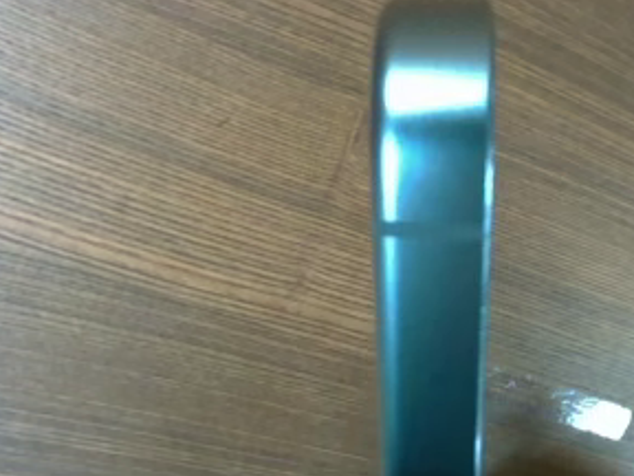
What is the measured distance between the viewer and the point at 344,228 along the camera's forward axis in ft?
1.043

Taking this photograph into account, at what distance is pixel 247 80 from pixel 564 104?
0.148m

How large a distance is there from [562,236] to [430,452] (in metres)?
0.302

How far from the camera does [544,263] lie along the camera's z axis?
338 millimetres

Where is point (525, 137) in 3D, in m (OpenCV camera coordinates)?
(0.099, -0.048, 0.331)

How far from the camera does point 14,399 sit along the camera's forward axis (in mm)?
298

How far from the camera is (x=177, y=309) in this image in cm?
30.7

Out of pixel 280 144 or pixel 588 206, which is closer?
pixel 280 144

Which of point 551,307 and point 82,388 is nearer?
point 82,388

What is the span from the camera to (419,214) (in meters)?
0.054

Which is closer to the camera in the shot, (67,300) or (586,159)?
(67,300)

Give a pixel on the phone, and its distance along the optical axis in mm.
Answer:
[434, 269], 55 mm

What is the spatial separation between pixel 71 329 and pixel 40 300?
1.6cm

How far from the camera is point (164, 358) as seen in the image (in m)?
0.307

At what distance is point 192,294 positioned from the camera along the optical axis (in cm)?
30.8

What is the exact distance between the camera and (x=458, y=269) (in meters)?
0.055

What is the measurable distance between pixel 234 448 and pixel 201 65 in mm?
161

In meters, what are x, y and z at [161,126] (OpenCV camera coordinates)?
(-0.060, -0.043, 0.302)
